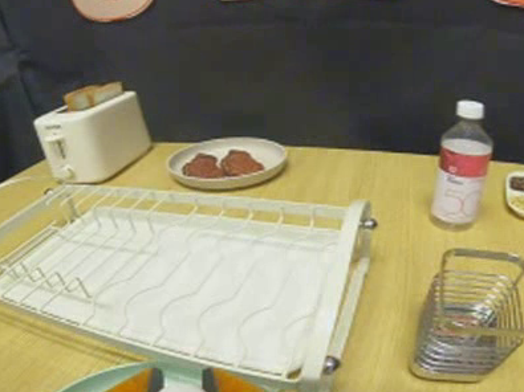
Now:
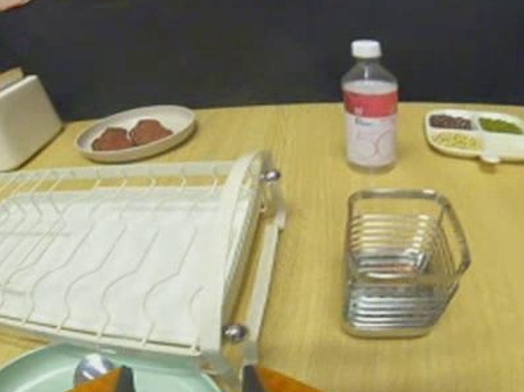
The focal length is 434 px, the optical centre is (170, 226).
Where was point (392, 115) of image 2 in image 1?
[482, 176]
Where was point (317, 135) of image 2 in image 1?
[402, 186]
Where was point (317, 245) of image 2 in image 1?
[395, 291]
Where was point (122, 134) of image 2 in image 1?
[213, 162]
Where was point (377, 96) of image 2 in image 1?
[472, 156]
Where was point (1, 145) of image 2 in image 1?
[93, 156]
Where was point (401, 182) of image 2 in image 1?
[482, 241]
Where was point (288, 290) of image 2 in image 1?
[365, 332]
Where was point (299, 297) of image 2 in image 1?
[375, 339]
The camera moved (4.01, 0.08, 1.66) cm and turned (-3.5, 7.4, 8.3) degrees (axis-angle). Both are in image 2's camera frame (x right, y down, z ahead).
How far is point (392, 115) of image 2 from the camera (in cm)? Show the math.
Match in image 1: (482, 176)
Lens distortion: too large to triangulate
Depth ≈ 40.0 cm
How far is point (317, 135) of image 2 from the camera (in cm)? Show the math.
Match in image 1: (402, 186)
Lens distortion: too large to triangulate
Depth ≈ 55.4 cm
